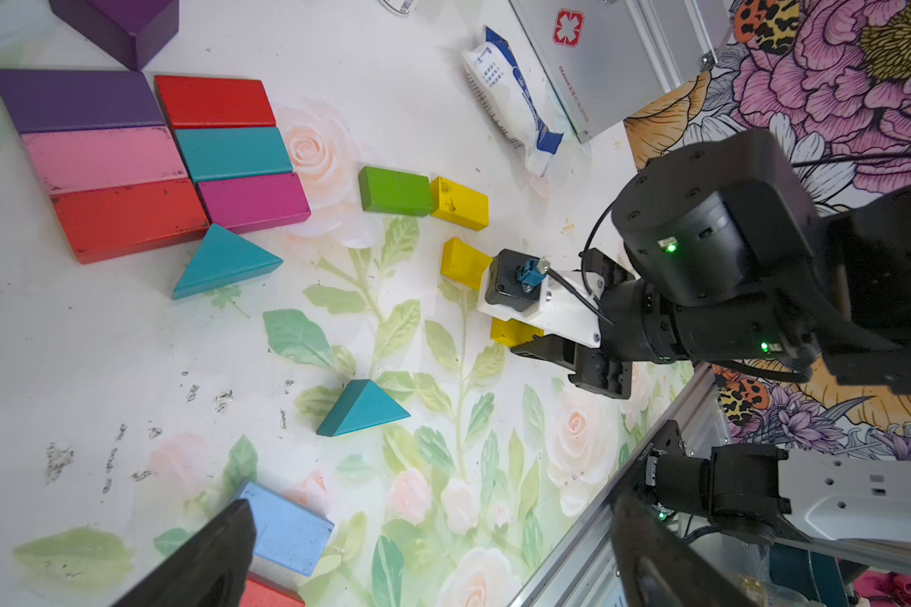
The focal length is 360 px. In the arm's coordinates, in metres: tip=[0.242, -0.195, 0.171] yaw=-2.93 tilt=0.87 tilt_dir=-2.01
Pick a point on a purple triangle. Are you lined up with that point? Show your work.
Purple triangle: pixel (120, 25)
Going straight down, the gripper lands at: (282, 442)
Gap right in the image ≈ -0.100 m
Gap up in the image ≈ 0.207 m
Image right, in the arm's axes = (cos(yaw), sin(yaw)) = (cos(-2.93), sin(-2.93)) = (-0.978, -0.210)
Image up, in the arm's axes = (-sin(yaw), cos(yaw)) = (0.210, -0.978)
Move = gap right · image right + gap up · image up = -0.100 · (-0.978, -0.210) + 0.207 · (0.210, -0.978) = (0.141, -0.181) m
New position = tip + move = (0.242, -0.195) + (0.141, -0.181) = (0.383, -0.376) m
Length of the move = √(0.141² + (-0.181)²) = 0.229 m
Lined up (within 0.02 m)? 0.229 ≥ 0.02, so no
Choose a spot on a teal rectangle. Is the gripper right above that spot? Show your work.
Teal rectangle: pixel (232, 152)
Going straight down, the gripper lands at: (282, 442)
Gap right in the image ≈ -0.043 m
Gap up in the image ≈ 0.166 m
Image right, in the arm's axes = (cos(yaw), sin(yaw)) = (cos(-2.93), sin(-2.93)) = (-0.978, -0.210)
Image up, in the arm's axes = (-sin(yaw), cos(yaw)) = (0.210, -0.978)
Move = gap right · image right + gap up · image up = -0.043 · (-0.978, -0.210) + 0.166 · (0.210, -0.978) = (0.077, -0.153) m
New position = tip + move = (0.242, -0.195) + (0.077, -0.153) = (0.319, -0.348) m
Length of the move = √(0.077² + (-0.153)²) = 0.171 m
Lined up (within 0.02 m)? 0.171 ≥ 0.02, so no
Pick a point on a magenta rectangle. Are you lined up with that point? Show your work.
Magenta rectangle: pixel (255, 199)
Going straight down, the gripper lands at: (282, 442)
Gap right in the image ≈ -0.028 m
Gap up in the image ≈ 0.140 m
Image right, in the arm's axes = (cos(yaw), sin(yaw)) = (cos(-2.93), sin(-2.93)) = (-0.978, -0.210)
Image up, in the arm's axes = (-sin(yaw), cos(yaw)) = (0.210, -0.978)
Move = gap right · image right + gap up · image up = -0.028 · (-0.978, -0.210) + 0.140 · (0.210, -0.978) = (0.057, -0.131) m
New position = tip + move = (0.242, -0.195) + (0.057, -0.131) = (0.299, -0.326) m
Length of the move = √(0.057² + (-0.131)²) = 0.143 m
Lined up (within 0.02 m)? 0.143 ≥ 0.02, so no
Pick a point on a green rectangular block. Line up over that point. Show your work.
Green rectangular block: pixel (395, 191)
Going straight down, the gripper lands at: (282, 442)
Gap right in the image ≈ 0.072 m
Gap up in the image ≈ 0.177 m
Image right, in the arm's axes = (cos(yaw), sin(yaw)) = (cos(-2.93), sin(-2.93)) = (-0.978, -0.210)
Image up, in the arm's axes = (-sin(yaw), cos(yaw)) = (0.210, -0.978)
Move = gap right · image right + gap up · image up = 0.072 · (-0.978, -0.210) + 0.177 · (0.210, -0.978) = (-0.033, -0.188) m
New position = tip + move = (0.242, -0.195) + (-0.033, -0.188) = (0.209, -0.383) m
Length of the move = √((-0.033)² + (-0.188)²) = 0.191 m
Lined up before the move (within 0.02 m)? 0.191 ≥ 0.02, so no
